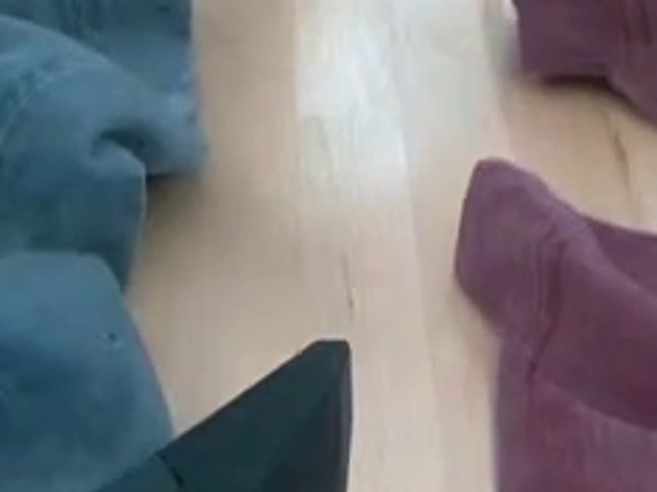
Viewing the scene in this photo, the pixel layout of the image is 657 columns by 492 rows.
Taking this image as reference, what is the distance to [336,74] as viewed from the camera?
429 mm

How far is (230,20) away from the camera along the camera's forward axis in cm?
45.4

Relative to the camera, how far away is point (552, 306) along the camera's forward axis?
0.930ft

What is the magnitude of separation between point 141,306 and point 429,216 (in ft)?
0.382

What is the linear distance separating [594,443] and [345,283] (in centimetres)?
11.4

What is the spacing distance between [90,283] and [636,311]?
0.166 meters

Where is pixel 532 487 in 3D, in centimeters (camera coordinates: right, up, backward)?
(6.1, -7.2, -26.7)

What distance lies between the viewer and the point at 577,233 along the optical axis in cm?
28.6

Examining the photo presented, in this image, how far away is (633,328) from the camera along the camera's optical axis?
263 millimetres

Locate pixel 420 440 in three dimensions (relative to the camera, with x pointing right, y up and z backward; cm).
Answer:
(3.1, -6.3, -29.5)

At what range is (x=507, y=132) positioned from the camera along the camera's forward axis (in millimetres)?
406

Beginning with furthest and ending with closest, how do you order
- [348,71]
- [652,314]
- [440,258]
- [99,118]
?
[348,71] > [440,258] > [99,118] > [652,314]

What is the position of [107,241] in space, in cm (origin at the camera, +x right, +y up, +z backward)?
(-7.2, 0.1, -31.3)

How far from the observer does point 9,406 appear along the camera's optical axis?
26.8 cm

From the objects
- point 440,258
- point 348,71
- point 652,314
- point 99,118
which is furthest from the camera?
point 348,71

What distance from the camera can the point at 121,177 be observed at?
0.305 metres

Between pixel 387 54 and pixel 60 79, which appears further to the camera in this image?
pixel 387 54

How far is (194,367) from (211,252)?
0.052 meters

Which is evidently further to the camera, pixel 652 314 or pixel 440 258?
pixel 440 258

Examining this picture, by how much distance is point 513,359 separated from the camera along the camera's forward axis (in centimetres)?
29.9

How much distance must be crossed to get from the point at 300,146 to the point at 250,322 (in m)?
0.097

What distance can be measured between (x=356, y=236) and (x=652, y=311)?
0.130 metres

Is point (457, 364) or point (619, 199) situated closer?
point (457, 364)
